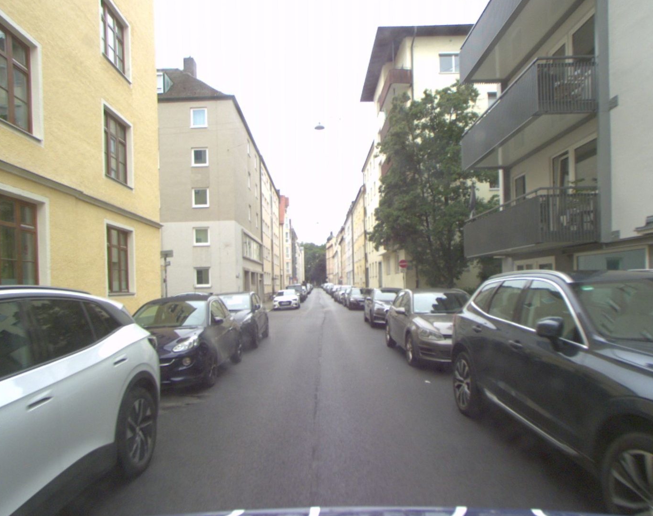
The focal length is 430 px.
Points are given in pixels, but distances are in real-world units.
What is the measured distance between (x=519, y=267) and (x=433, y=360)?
295 inches

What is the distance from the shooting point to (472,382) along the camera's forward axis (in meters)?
4.54

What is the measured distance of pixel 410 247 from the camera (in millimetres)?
25748

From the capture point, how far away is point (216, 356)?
705cm

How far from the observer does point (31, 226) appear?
890 centimetres

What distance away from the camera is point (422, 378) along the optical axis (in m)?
7.68

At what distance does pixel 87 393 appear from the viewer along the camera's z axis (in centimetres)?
292

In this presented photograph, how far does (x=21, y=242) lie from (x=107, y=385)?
754cm

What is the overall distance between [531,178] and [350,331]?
752 centimetres

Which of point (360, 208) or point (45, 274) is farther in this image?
point (360, 208)

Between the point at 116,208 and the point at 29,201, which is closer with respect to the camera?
the point at 29,201

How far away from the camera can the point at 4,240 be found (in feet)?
28.9

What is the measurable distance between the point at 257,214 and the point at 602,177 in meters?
33.3

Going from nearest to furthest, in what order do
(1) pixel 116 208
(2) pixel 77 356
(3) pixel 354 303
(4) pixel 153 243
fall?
(2) pixel 77 356 → (1) pixel 116 208 → (4) pixel 153 243 → (3) pixel 354 303

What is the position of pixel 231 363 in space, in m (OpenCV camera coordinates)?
(-1.97, 2.19, 8.75)

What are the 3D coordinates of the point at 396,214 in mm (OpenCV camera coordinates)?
(4000, -2460, 25629)

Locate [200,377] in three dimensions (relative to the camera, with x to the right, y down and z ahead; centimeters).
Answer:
(-192, 182, 639)

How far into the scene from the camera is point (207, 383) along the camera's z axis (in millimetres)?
6586

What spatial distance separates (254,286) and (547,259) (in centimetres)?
2699

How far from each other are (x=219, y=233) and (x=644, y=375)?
94.6 feet

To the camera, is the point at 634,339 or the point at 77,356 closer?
the point at 77,356

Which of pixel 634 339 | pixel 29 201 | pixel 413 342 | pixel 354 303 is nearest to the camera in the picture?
pixel 634 339

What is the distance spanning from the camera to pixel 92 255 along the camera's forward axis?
11.0 m
